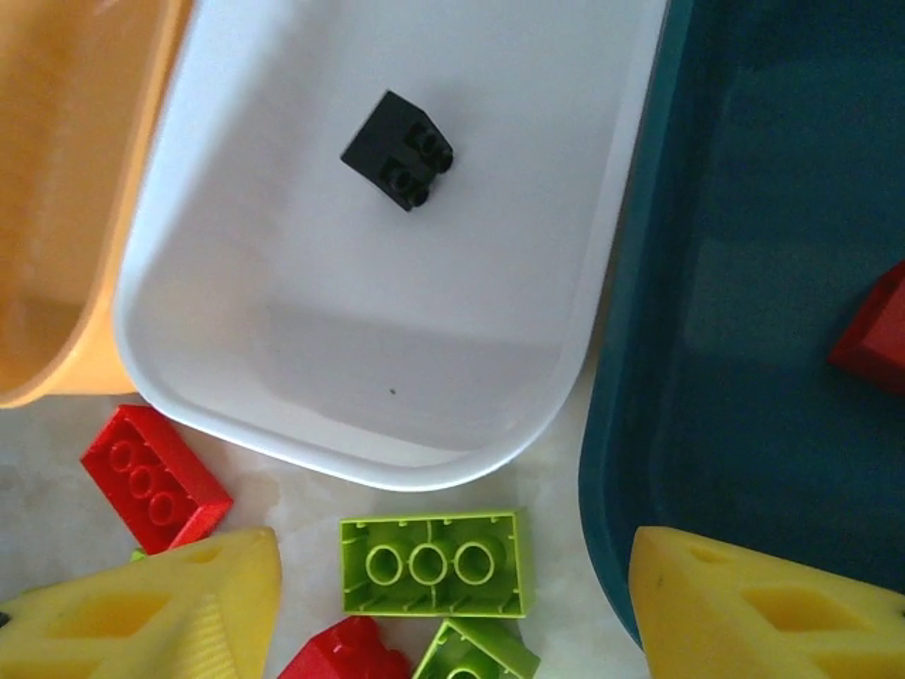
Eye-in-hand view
Width of the small black lego at (398, 149) greater than 55 millimetres? (Y/N) N
I'd like to know the distance between the red lego at (167, 498) and the small black lego at (398, 149). Report lengths in mm. approximately 166 millimetres
